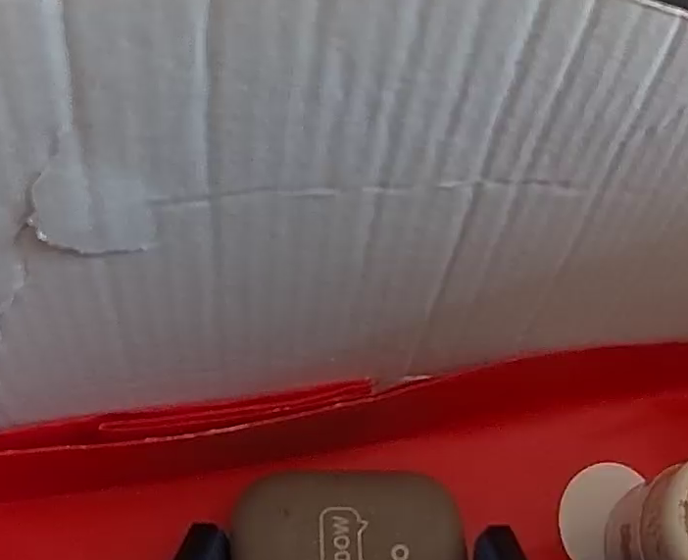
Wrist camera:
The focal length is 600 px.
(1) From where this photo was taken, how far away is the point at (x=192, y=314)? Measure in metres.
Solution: 0.093 metres
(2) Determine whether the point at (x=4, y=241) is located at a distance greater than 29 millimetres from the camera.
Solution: Yes
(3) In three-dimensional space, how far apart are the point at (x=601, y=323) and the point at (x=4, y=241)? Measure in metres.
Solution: 0.113 metres
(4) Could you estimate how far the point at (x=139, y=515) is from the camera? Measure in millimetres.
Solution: 117 millimetres
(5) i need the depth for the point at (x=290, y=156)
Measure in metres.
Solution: 0.076 metres
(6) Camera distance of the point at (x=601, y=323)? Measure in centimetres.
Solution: 12.2 centimetres
